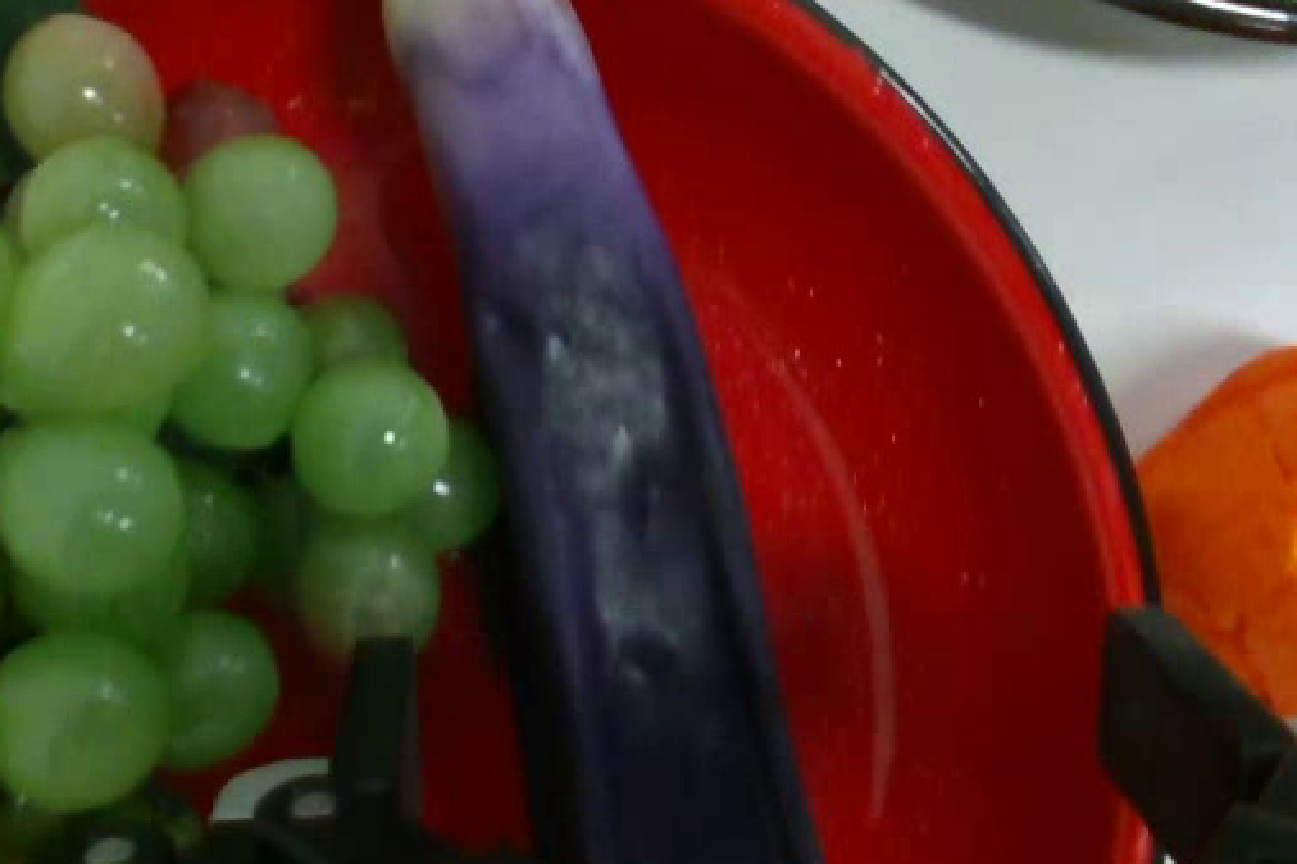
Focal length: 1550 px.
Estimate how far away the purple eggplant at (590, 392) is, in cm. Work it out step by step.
Actual size ≈ 3.2 cm
Opposite edges: (481, 416), (710, 367)
Size in the image = √((710 − 481)² + (416 − 367)²) = 234 px
Depth = focal length × actual size / size in the image = 1550 × 3.2 / 234 = 21.2 cm
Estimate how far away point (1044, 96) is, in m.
0.252
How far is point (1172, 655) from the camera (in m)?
0.164
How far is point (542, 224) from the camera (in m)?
0.205
